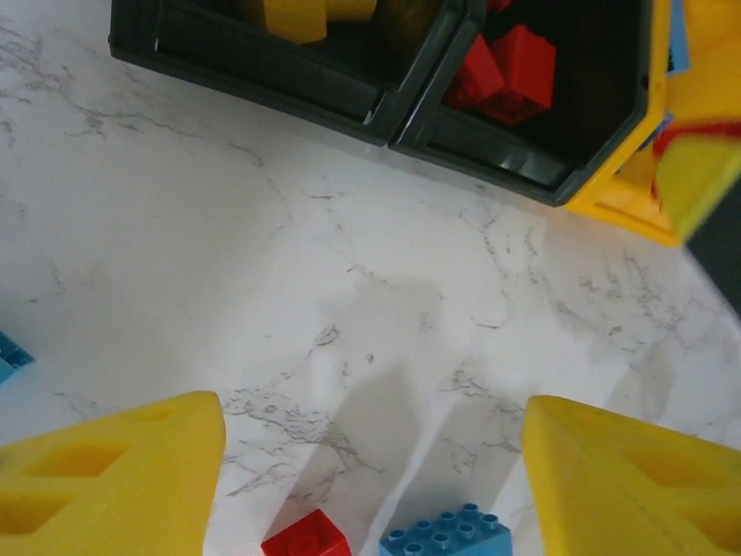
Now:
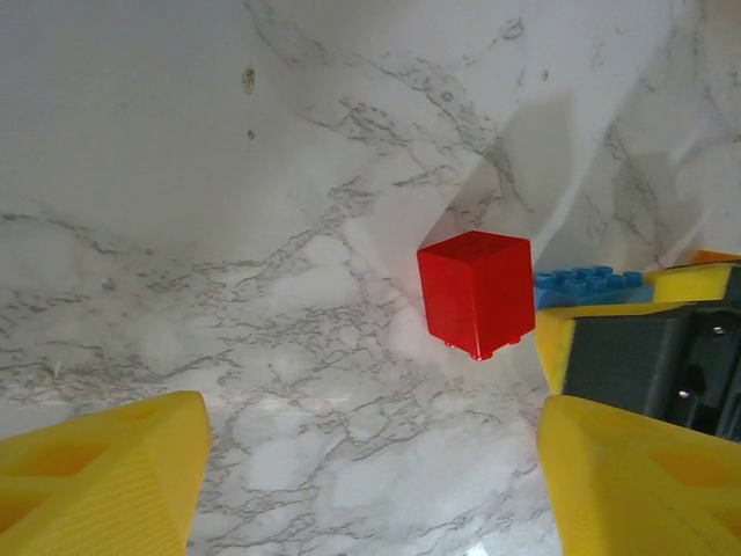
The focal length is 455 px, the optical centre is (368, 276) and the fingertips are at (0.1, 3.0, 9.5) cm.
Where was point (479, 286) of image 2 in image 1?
out of view
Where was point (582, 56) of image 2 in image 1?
[408, 329]
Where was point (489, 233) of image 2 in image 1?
[326, 516]
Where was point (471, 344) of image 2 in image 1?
out of view
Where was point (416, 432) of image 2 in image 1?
out of view
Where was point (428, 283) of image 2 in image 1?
out of view
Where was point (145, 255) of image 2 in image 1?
out of view
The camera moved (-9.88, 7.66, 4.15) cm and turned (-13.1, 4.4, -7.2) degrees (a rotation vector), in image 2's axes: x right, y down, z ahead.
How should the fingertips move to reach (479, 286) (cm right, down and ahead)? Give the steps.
Match in image 1: out of view, so can't triangulate
Depth ≈ 16.3 cm
Right of the camera = (x - centre x) × depth / focal length = (479 - 368) × 16.3 / 455 = 4.0 cm
Down from the camera = (y - centre y) × depth / focal length = (286 - 276) × 16.3 / 455 = 0.4 cm
From the fingertips = (right, down, depth) - fingertips = (4.0, 0.4, 16.3) - (0.1, 3.0, 9.5) = (3.9, -2.6, 6.8) cm
Between the fingers? no
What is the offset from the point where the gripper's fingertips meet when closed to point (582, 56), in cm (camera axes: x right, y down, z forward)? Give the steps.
Match in image 1: (408, 329)
Lens distortion: small
Without the rotation = (408, 329) rotated by (13.1, -4.4, 7.2) degrees = (372, 227)
Shift in x = 372 - 582 = -210 px
Pixels from centre = 372 - 368 = 4 px
Depth = (focal length × move right - pixels from centre × move ahead) / shift = (455 × (-9.88) - 4 × 4.15) / (-210) = (-4495.4 - 16.6) / (-210) = -4512 / (-210) = 21.5 cm
Right of the camera = (x - centre x) × depth / focal length = (582 - 368) × 21.5 / 455 = 10.1 cm
Down from the camera = (y - centre y) × depth / focal length = (56 - 276) × 21.5 / 455 = -10.4 cm
From the fingertips = (right, down, depth) - fingertips = (10.1, -10.4, 21.5) - (0.1, 3.0, 9.5) = (10.0, -13.4, 12.0) cm
Between the fingers? no
